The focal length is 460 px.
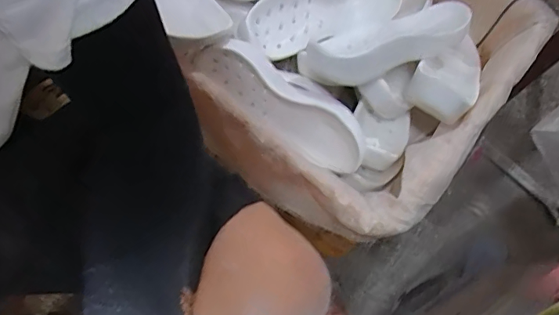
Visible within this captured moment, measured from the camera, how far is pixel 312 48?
25.64 inches

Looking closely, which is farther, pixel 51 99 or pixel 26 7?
pixel 51 99

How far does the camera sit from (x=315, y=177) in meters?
0.636

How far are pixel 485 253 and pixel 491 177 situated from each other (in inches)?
7.36

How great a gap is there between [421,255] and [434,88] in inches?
18.56

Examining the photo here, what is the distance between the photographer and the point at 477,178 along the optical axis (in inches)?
42.88

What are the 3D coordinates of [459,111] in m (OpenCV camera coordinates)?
(0.266, -0.068, 0.686)

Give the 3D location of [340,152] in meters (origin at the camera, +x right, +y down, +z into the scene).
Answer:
(0.096, -0.008, 0.725)

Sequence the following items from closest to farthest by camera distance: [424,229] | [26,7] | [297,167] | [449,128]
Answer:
[26,7], [297,167], [449,128], [424,229]

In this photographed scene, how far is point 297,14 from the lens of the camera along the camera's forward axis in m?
0.757

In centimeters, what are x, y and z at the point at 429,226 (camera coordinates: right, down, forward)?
(34.4, 15.7, 106.2)

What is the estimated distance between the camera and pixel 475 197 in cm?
107.8

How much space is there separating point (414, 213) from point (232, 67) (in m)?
0.337

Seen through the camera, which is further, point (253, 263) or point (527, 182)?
point (527, 182)

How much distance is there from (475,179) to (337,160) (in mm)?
518

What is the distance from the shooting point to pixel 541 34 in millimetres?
748

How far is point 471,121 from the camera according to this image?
68.1cm

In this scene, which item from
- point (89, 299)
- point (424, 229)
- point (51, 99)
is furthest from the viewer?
point (424, 229)

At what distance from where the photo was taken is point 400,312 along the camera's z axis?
0.975m

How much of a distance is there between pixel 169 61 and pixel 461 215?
35.95 inches

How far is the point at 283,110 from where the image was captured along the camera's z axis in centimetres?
71.6

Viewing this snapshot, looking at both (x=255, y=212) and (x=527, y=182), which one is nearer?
(x=255, y=212)

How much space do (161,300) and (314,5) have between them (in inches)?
23.56
